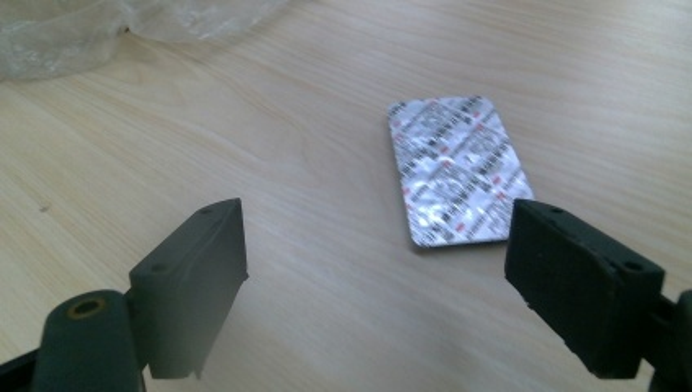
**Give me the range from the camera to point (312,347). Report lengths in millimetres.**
136 mm.

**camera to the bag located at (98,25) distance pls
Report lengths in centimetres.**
22.9 cm.

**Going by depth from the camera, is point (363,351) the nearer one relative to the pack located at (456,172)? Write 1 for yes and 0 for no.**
1

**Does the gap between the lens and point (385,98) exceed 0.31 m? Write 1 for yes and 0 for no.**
0

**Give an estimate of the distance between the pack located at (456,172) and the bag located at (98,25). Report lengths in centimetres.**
24.3 cm.

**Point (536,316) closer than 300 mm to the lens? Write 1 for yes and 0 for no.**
1

